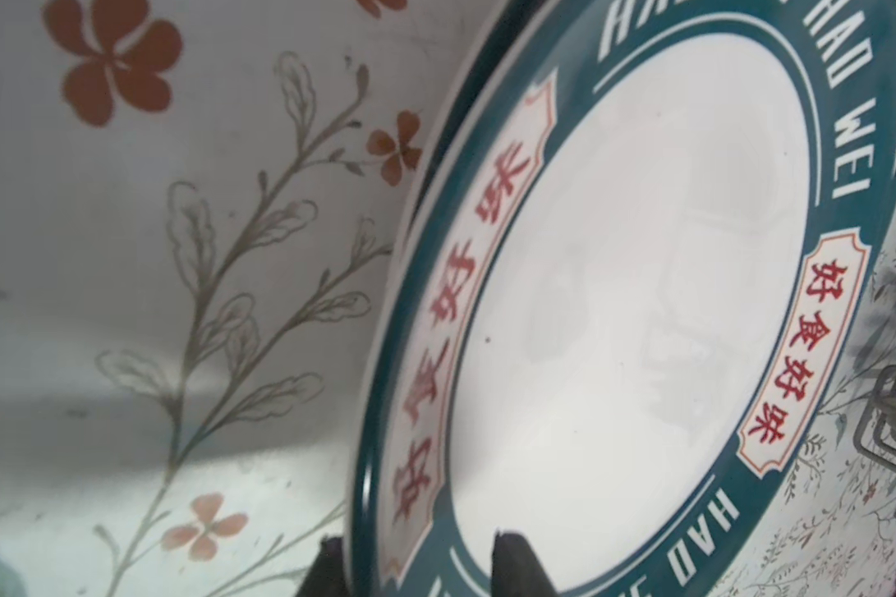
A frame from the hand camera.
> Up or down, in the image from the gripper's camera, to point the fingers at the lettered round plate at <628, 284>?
up
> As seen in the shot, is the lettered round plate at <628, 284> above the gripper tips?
yes
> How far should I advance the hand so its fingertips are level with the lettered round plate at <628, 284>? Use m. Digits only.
0.046
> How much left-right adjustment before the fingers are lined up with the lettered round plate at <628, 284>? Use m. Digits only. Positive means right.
0.042
